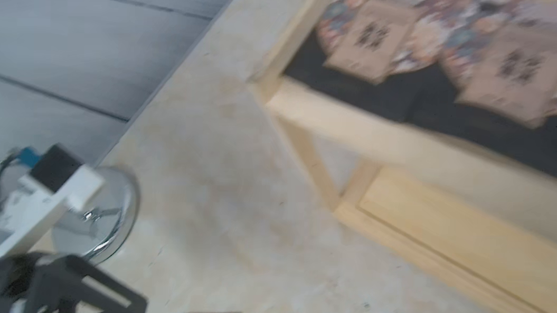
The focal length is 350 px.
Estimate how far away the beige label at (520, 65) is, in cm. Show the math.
Actual span ≈ 4.7 cm
Edge pixels: (498, 112), (539, 28)
Span in the image = sqrt((539 - 498)^2 + (112 - 28)^2) = 93 px
Distance = focal length * actual span / span in the image = 350 * 4.7 / 93 = 17.7 cm
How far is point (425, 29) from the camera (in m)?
0.20
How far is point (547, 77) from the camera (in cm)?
16.5
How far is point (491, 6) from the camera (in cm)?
18.9
